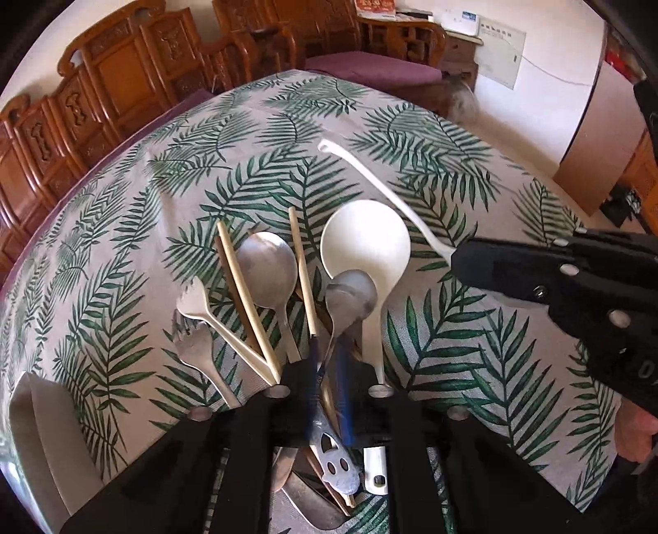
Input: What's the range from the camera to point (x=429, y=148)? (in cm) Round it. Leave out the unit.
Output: 23
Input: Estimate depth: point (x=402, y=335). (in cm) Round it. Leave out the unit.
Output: 14
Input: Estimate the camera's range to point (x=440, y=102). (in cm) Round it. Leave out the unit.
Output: 80
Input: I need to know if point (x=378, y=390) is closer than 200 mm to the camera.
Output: Yes
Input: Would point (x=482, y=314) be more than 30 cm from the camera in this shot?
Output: No
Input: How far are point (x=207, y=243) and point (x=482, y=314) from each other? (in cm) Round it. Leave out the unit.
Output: 21
